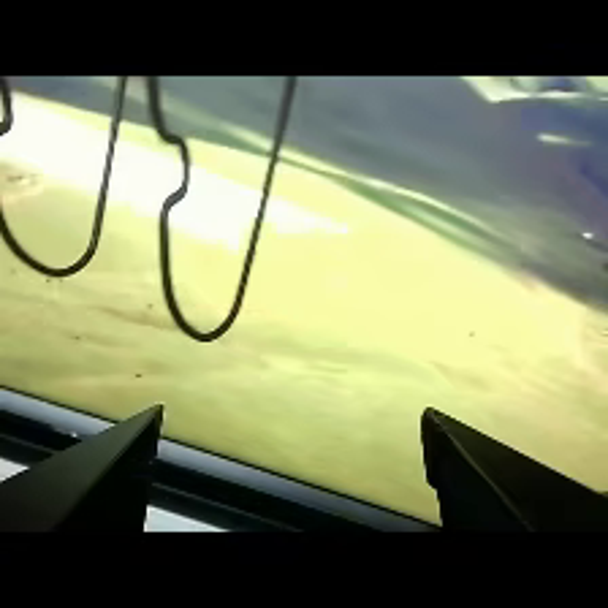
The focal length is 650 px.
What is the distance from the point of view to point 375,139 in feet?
1.06

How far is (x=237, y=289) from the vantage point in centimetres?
33.9

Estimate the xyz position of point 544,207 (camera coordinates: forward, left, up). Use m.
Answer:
(0.323, -0.129, 0.053)

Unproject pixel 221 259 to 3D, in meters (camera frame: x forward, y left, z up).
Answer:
(0.336, 0.032, 0.029)

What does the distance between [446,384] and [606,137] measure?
0.468 feet

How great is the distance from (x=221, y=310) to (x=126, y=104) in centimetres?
11.3

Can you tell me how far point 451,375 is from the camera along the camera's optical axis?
1.123ft

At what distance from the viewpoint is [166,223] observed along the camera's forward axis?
13.12 inches

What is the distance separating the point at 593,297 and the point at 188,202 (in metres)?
0.21

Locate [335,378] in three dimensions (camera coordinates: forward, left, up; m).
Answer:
(0.348, -0.028, -0.034)

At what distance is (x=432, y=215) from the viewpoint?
323 millimetres

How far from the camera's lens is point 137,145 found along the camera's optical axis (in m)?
0.32

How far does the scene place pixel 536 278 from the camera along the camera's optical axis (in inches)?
12.85

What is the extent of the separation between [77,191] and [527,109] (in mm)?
224

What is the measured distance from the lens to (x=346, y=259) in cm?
33.1

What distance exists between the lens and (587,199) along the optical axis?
1.034 ft

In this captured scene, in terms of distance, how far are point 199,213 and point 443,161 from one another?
12.4 cm

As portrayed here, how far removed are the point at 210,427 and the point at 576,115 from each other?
0.796ft
